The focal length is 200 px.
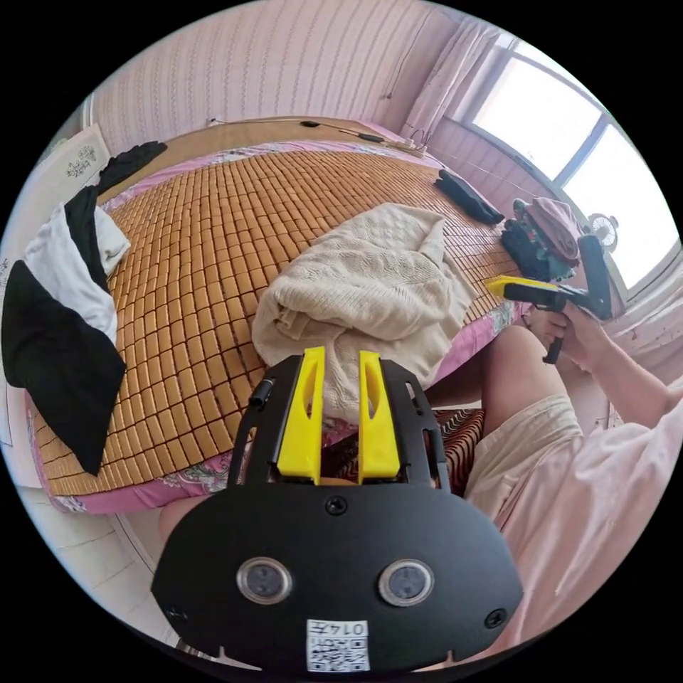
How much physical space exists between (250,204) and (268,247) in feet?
0.552

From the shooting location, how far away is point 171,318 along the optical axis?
0.769 ft

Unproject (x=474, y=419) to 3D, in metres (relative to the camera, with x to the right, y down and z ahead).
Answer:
(0.241, 0.131, 0.313)

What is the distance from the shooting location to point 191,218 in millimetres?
312

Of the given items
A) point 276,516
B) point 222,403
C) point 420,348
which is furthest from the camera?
point 420,348

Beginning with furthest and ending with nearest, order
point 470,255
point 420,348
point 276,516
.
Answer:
point 470,255
point 420,348
point 276,516

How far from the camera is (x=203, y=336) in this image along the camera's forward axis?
0.239 metres

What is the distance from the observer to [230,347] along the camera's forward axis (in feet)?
0.798

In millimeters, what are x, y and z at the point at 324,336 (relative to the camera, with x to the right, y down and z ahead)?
(-24, -15, 251)

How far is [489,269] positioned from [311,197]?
52.9 centimetres

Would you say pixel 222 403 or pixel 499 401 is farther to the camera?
pixel 499 401

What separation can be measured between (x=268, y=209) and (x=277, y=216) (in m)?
0.038

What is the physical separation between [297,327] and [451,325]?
257 millimetres

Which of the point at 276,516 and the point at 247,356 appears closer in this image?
the point at 276,516

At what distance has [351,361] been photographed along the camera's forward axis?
25.9cm

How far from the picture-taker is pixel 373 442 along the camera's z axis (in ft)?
0.228

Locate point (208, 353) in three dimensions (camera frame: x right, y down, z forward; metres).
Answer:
(-0.181, 0.007, 0.233)

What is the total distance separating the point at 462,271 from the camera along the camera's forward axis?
0.417 m

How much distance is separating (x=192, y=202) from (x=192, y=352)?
1.371 feet

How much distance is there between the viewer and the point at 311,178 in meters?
0.442

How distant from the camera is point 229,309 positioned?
10.28 inches

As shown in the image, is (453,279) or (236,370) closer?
(236,370)
